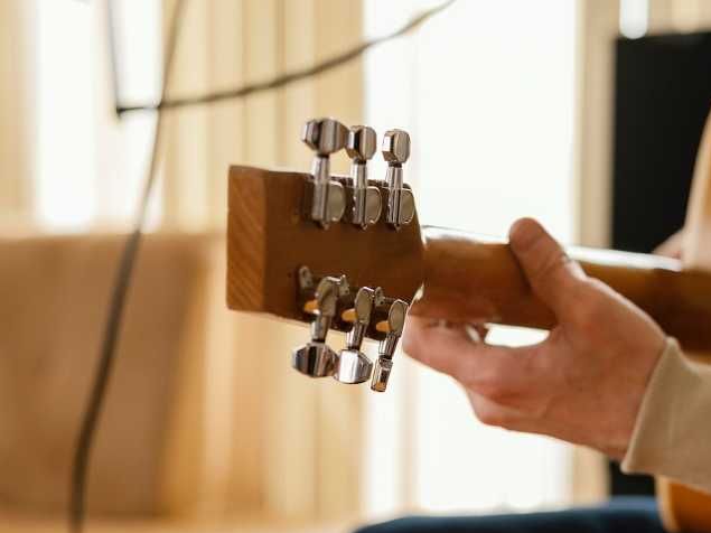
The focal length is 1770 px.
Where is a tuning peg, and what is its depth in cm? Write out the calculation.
Position in the image: (320, 169)
Edge pixels: (323, 118), (328, 226)
Size in pixels = √((328 - 323)² + (226 - 118)²) = 108 px
Actual size ≈ 4.9 cm
Depth = focal length · actual size / size in pixels = 1770 · 4.9 / 108 = 80.3 cm
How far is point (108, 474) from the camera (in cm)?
160.7
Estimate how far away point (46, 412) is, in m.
1.64
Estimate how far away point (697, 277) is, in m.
1.15
